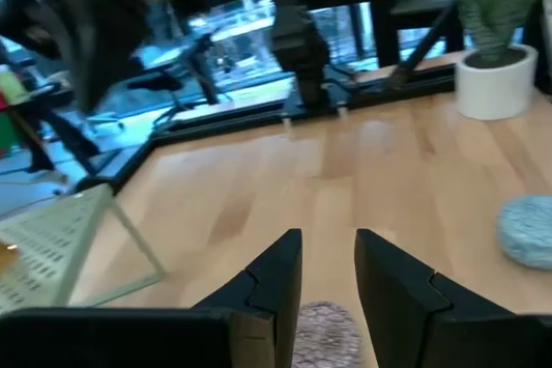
Operator: how far from the mauve holder @ (326, 329) are the gripper tips right now
In cm, please. Just the number.
Robot: 18.2
